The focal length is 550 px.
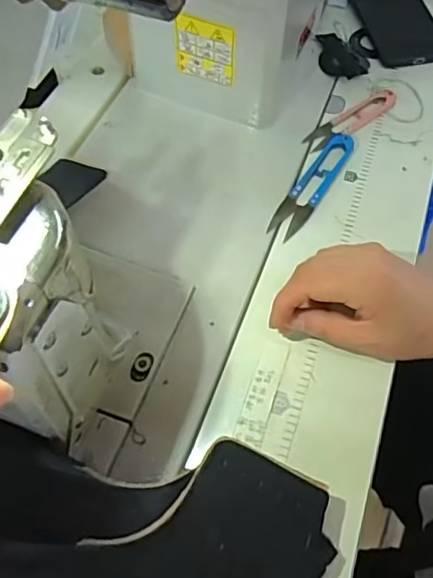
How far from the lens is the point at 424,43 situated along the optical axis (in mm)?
529

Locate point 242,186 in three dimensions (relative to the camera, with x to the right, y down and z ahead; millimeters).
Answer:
(22, -87, 455)

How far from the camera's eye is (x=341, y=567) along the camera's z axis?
1.106ft

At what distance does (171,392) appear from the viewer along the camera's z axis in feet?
1.28

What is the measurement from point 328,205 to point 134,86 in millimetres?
206

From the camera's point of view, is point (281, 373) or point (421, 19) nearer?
point (281, 373)

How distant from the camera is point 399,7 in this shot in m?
0.55

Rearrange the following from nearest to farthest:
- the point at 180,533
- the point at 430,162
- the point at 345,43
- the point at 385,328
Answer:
the point at 180,533, the point at 385,328, the point at 430,162, the point at 345,43

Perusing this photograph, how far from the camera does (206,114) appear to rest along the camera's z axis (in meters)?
0.48

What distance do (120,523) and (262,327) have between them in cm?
15.6

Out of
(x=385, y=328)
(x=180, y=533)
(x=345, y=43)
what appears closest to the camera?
(x=180, y=533)

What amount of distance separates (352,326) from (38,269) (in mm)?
206

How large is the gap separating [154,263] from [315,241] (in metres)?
0.12

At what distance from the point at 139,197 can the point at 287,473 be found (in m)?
0.23

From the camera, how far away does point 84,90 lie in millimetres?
495

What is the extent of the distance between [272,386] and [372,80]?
307 mm

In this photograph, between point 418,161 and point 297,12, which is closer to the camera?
point 418,161

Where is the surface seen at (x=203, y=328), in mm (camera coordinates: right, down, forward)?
(-7, 25, 407)

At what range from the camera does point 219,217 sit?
1.443ft

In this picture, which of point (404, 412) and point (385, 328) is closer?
point (385, 328)

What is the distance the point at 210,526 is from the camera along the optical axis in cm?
31.5

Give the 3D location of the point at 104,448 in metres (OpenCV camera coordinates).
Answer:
(-0.063, 0.092, 0.369)

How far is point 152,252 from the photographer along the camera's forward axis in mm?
425
